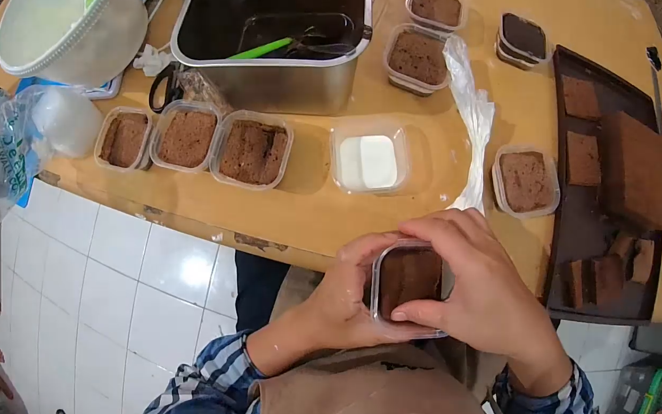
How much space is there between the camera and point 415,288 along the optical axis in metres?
0.263

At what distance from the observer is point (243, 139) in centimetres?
32.2

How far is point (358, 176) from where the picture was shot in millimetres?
347

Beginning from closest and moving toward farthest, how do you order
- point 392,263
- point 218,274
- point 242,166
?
1. point 392,263
2. point 242,166
3. point 218,274

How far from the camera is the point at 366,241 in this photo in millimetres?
229

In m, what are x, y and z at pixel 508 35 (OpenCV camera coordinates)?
(0.227, -0.211, 0.325)

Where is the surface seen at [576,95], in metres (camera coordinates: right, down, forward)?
(0.348, -0.150, 0.345)

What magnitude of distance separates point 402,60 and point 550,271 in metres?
0.296

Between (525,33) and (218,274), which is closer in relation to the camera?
(525,33)

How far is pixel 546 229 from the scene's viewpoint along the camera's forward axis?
1.080 ft

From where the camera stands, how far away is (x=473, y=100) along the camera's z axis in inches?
11.74

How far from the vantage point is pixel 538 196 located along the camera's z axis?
0.994ft

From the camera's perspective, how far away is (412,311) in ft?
0.779

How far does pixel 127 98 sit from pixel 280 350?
0.381 metres

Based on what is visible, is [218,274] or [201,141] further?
[218,274]

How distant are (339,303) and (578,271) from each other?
293 millimetres

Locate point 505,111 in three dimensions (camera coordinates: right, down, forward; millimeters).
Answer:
(222, -118, 360)

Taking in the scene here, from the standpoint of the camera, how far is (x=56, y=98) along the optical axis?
29.3cm

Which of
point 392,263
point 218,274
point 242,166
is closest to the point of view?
point 392,263

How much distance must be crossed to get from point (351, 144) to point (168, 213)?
226mm

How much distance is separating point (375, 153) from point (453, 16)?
20.6cm

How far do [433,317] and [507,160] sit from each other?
189 millimetres
